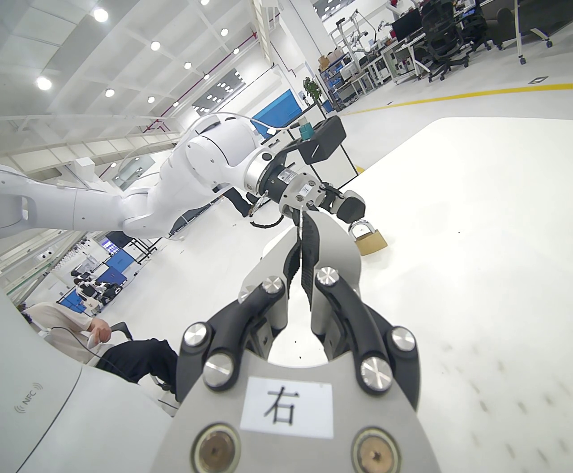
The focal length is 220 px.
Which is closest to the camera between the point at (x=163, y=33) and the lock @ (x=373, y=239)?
lock @ (x=373, y=239)
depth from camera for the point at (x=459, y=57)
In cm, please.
339.9
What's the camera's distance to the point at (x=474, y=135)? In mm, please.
377
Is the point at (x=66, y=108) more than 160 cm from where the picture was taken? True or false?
true
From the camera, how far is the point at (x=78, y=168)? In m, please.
4.215
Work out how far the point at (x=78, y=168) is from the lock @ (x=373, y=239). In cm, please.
623.7
